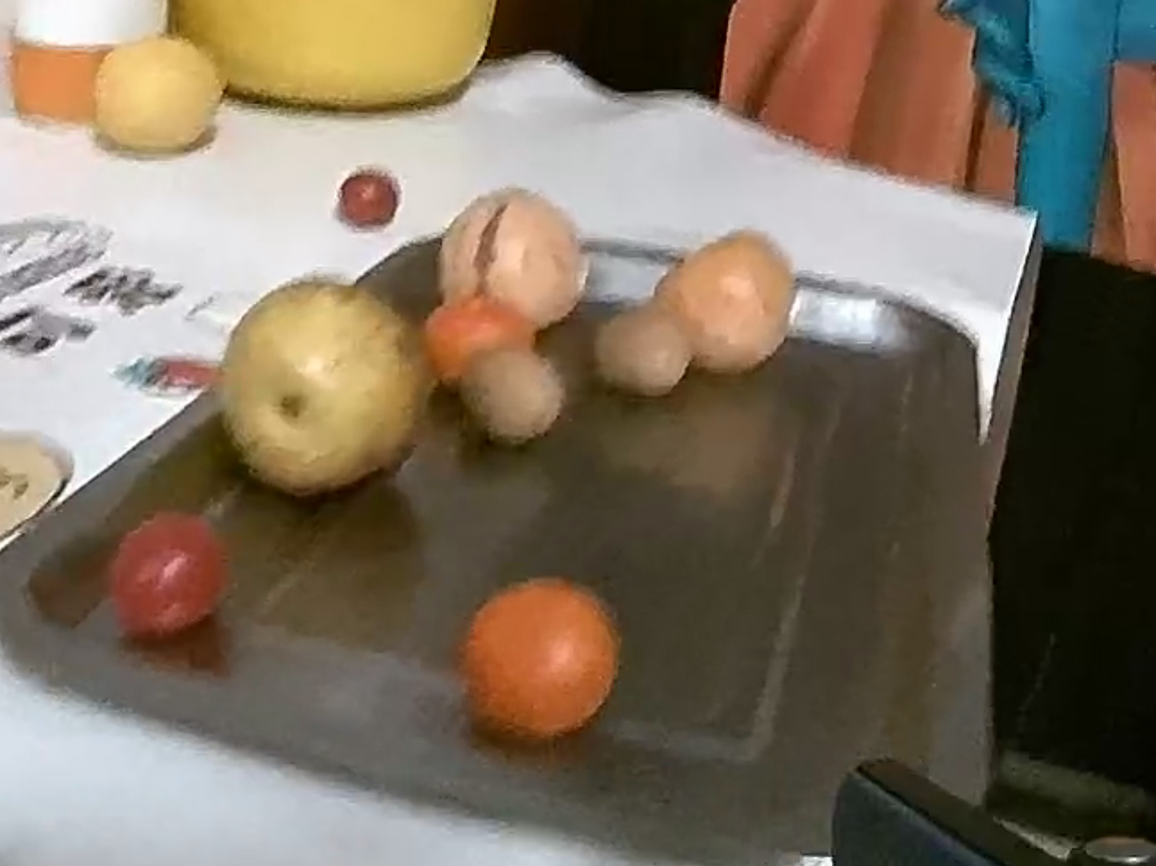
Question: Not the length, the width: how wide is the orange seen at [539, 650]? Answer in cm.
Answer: 3.0

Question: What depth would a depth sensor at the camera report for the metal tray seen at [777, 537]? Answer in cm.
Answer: 33.4

